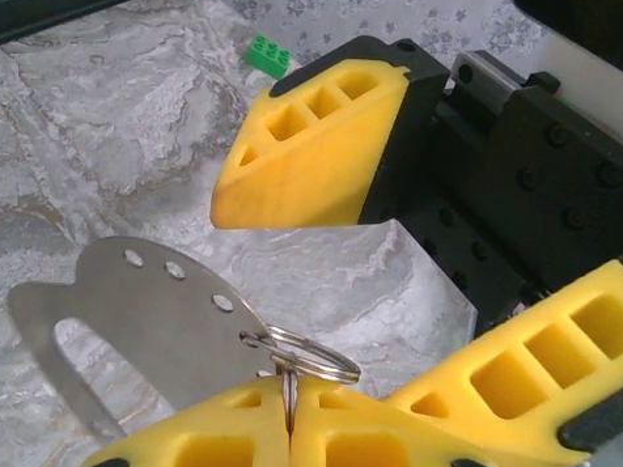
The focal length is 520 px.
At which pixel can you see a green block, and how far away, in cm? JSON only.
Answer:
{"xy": [274, 52], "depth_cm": 58.0}

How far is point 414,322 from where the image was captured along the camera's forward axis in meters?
0.487

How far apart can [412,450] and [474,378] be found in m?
0.039

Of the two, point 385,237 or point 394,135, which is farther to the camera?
point 385,237

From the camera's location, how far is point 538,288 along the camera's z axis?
15.3 cm

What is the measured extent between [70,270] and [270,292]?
15.2cm

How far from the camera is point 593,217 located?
132mm

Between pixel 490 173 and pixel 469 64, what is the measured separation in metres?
0.036

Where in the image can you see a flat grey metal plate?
[136,321]

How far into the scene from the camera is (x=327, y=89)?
143mm

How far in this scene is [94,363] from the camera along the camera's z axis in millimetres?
306

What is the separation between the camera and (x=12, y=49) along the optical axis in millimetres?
399

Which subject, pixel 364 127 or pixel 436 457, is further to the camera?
pixel 364 127

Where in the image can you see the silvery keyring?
[304, 359]

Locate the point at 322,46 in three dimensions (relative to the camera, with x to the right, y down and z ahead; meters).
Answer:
(0.015, -0.258, 0.699)

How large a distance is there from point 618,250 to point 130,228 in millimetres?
319

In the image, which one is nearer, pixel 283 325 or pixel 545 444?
pixel 545 444

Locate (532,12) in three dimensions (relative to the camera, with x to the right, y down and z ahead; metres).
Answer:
(0.056, -0.056, 0.131)

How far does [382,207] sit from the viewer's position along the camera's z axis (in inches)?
7.24

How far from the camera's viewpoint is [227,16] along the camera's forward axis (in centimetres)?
60.8
